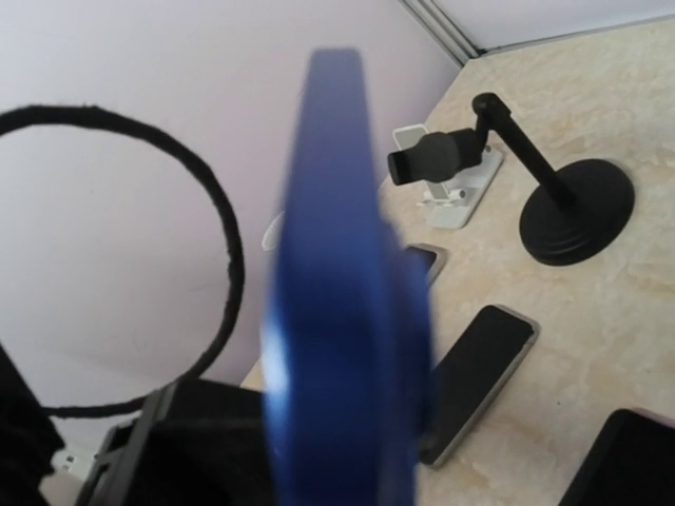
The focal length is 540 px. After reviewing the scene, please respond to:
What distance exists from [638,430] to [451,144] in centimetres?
22.1

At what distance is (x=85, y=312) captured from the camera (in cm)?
71.1

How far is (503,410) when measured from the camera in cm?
40.4

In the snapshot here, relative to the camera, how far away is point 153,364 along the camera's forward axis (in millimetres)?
763

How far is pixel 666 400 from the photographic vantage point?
1.008 feet

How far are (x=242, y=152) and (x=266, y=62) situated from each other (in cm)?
13.7

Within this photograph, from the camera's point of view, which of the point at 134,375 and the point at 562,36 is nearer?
the point at 562,36

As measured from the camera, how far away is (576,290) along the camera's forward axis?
0.418 metres

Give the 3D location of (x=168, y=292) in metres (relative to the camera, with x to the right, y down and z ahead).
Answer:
(-0.237, 0.056, 0.756)

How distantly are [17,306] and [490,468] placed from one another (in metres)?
0.625

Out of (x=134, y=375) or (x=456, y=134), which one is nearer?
(x=456, y=134)

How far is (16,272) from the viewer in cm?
66.0

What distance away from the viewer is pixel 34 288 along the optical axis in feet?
2.212

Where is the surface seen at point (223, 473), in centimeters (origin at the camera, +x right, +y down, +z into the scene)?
(-3.1, 6.3, 14.6)

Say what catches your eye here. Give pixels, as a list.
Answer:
- blurred blue band (343, 317)

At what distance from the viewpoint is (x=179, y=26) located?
700mm

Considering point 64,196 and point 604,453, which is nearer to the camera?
point 604,453

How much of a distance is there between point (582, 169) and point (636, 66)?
160 millimetres
